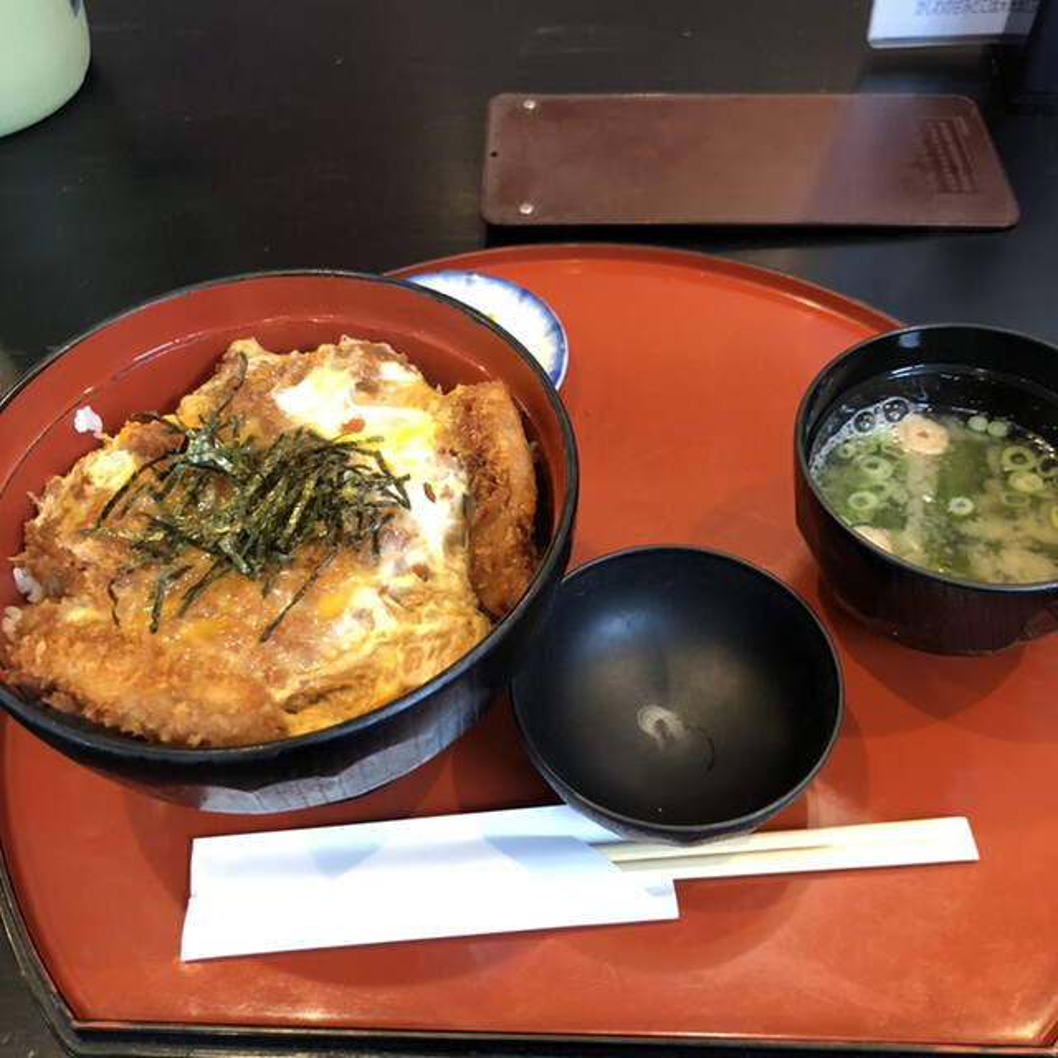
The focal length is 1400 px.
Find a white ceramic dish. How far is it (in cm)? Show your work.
Position in the image: (508, 313)
Edges: (420, 273), (567, 352)
Size in the image = √((567 − 420)² + (352 − 273)²) = 167 px
Actual size ≈ 5.7 cm
Distance from the camera = focal length × actual size ÷ size in the image = 1400 × 5.7 ÷ 167 = 47.8 cm
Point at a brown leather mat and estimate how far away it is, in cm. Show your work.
Position in the image: (739, 164)
Edges: (486, 159), (1002, 169)
Size in the image = √((1002 − 486)² + (169 − 159)²) = 516 px
Actual size ≈ 21.2 cm
Distance from the camera = focal length × actual size ÷ size in the image = 1400 × 21.2 ÷ 516 = 57.5 cm
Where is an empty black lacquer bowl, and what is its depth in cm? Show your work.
Position in the image: (680, 695)
Edges: (511, 688), (842, 701)
Size in the image = √((842 − 511)² + (701 − 688)²) = 331 px
Actual size ≈ 9.0 cm
Distance from the camera = focal length × actual size ÷ size in the image = 1400 × 9.0 ÷ 331 = 38.1 cm
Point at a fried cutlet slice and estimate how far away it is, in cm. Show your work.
Position in the image: (496, 495)
Edges: (486, 382), (506, 610)
Size in the image = √((506 − 486)² + (610 − 382)²) = 229 px
Actual size ≈ 6.0 cm
Distance from the camera = focal length × actual size ÷ size in the image = 1400 × 6.0 ÷ 229 = 36.7 cm
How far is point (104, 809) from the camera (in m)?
0.371
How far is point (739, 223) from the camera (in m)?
0.545
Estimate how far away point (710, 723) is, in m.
0.380
